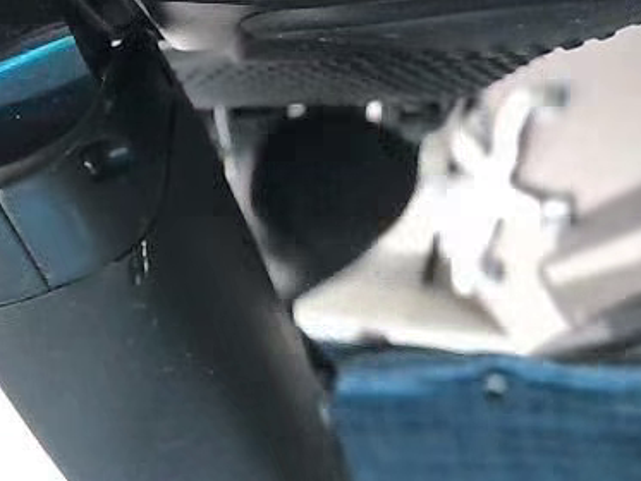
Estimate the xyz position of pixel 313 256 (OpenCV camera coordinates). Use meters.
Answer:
(-0.002, 0.003, 0.103)

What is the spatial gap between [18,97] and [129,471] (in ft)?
0.190

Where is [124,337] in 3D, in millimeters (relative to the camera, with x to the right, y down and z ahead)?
(-26, 13, 67)

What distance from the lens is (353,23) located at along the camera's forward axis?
6.5 centimetres

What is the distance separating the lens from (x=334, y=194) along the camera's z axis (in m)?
0.105

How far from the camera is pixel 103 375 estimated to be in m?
0.070

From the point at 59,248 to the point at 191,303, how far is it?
19 mm

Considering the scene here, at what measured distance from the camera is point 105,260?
2.41 inches

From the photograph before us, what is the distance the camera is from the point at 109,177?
0.195 ft

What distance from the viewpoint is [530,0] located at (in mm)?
64

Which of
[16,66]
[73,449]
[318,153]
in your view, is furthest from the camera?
[318,153]

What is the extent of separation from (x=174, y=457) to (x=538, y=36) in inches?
3.15

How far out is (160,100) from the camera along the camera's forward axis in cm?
6.4

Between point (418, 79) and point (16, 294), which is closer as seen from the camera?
point (16, 294)

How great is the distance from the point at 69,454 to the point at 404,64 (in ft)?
0.258

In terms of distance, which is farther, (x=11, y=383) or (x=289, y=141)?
(x=289, y=141)

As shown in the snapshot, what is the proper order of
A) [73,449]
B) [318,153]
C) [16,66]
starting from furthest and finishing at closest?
[318,153] → [73,449] → [16,66]

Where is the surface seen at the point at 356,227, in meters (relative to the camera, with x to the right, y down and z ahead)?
(0.007, -0.002, 0.105)

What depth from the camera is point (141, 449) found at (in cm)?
7.7

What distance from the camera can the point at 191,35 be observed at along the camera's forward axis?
6.5 centimetres

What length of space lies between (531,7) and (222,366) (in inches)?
2.41

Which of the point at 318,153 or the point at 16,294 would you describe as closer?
the point at 16,294
